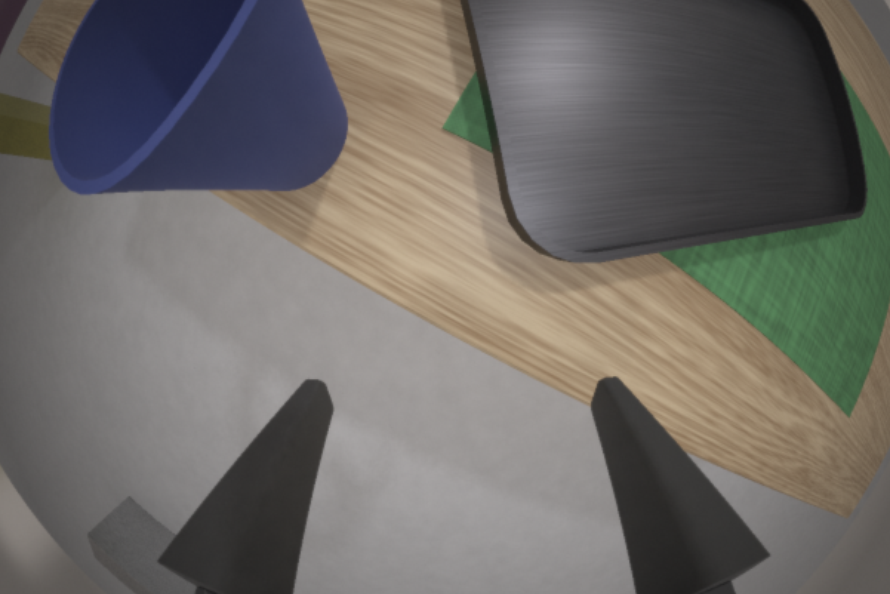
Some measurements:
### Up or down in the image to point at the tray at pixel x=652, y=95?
up

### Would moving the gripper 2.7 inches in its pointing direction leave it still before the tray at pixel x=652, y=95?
yes

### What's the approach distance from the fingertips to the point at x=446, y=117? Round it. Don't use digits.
three inches

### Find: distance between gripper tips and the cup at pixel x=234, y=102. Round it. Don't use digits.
four inches

